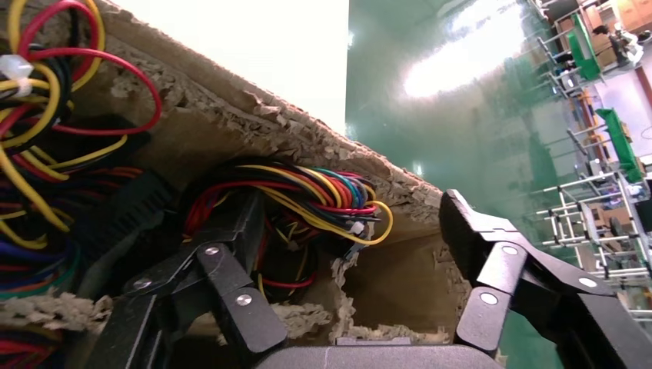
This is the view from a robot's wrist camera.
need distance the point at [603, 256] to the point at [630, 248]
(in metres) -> 0.298
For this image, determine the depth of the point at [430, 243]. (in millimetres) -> 241
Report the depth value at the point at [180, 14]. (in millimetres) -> 437
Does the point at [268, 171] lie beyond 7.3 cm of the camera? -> yes
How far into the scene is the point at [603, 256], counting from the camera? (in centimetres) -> 337.9
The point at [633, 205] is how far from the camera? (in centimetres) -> 340.8
